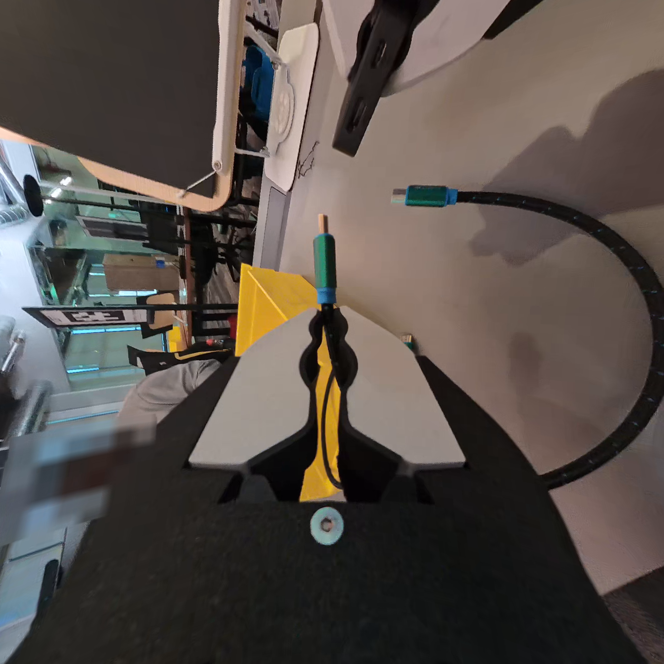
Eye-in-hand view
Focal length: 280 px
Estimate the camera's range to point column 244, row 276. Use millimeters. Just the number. 452
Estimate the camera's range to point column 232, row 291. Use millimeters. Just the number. 3889
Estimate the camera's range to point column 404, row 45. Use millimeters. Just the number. 115
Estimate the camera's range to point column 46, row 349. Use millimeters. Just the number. 4722
